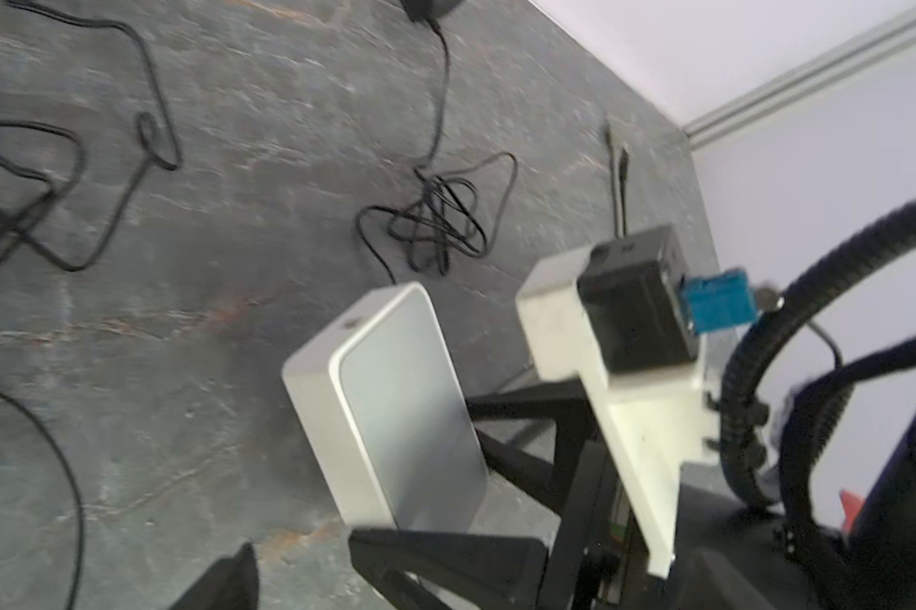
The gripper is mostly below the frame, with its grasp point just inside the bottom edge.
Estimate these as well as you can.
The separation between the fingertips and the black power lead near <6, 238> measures 211 mm.
